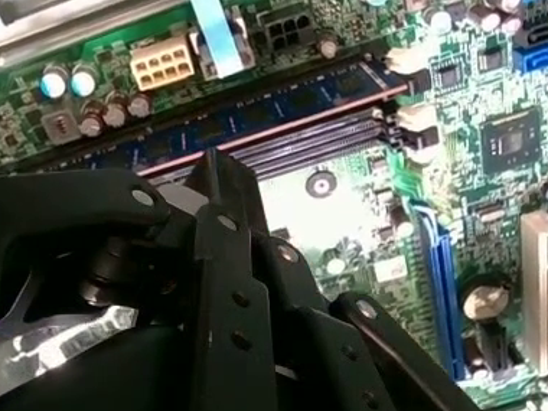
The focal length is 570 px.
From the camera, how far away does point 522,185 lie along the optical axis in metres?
0.239

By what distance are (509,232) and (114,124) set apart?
0.555 ft

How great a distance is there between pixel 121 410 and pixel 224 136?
4.47 inches

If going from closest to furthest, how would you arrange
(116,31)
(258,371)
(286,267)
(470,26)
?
1. (258,371)
2. (286,267)
3. (116,31)
4. (470,26)

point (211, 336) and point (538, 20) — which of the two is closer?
point (211, 336)

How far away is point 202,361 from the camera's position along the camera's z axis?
7.3cm

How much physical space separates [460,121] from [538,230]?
0.185ft

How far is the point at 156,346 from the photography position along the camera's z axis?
0.082 metres

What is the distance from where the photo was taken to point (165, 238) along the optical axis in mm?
108

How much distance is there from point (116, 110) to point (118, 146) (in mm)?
13

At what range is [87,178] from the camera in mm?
105

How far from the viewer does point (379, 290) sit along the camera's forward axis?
0.845 feet

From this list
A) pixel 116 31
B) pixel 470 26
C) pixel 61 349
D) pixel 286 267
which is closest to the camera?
pixel 286 267

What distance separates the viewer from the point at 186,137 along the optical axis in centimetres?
17.9

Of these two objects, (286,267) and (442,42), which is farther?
(442,42)

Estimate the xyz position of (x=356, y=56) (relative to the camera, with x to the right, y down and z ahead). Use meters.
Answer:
(0.027, -0.049, 0.193)

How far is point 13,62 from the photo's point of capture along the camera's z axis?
7.22 inches

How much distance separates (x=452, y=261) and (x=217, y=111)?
4.72 inches

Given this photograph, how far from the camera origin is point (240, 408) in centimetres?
6.9

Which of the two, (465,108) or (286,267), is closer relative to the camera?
(286,267)

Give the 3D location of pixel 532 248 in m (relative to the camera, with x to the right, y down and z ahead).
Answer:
(0.103, 0.017, 0.244)

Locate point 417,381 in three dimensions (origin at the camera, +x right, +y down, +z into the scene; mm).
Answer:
(25, 31, 105)

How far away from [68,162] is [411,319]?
170mm
